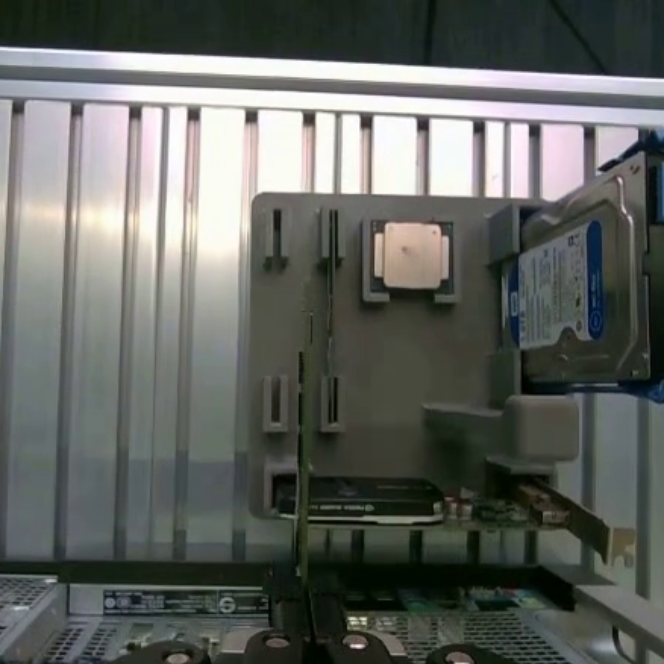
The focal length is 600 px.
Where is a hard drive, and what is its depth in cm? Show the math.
Location: (599, 279)
Opposite edges: (598, 178), (598, 384)
Span in pixels = 384 - 178 = 206 px
Physical span: about 10.1 cm
Depth = focal length * physical span / span in pixels = 600 * 10.1 / 206 = 29.4 cm
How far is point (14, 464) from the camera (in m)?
0.39
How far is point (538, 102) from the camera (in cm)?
42.7
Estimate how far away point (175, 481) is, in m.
0.40
